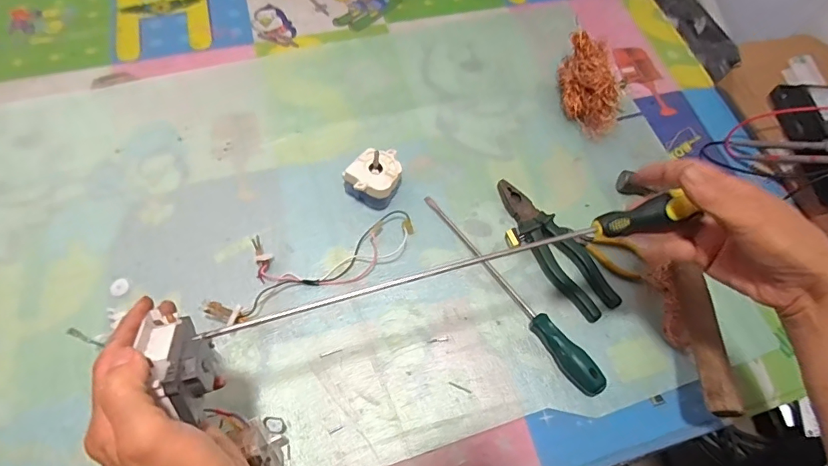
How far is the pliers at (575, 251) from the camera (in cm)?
55.0
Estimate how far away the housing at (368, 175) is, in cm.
56.8
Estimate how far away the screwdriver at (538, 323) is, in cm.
52.3
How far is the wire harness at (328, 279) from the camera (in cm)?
52.6
